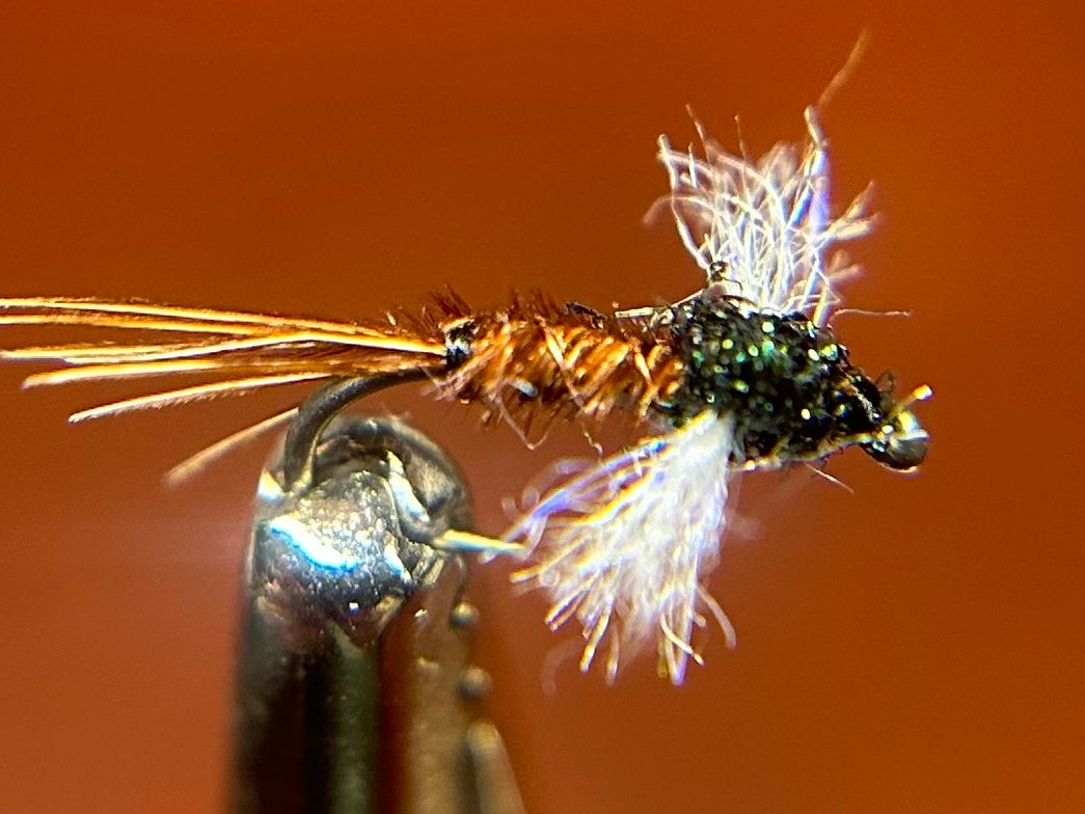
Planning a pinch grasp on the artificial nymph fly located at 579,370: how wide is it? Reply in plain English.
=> That'd be about 0.7 centimeters.
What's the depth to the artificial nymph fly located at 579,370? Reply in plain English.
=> It's roughly 2.6 centimeters from the lens.
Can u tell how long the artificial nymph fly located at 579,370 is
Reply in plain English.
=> close to 1.1 centimeters
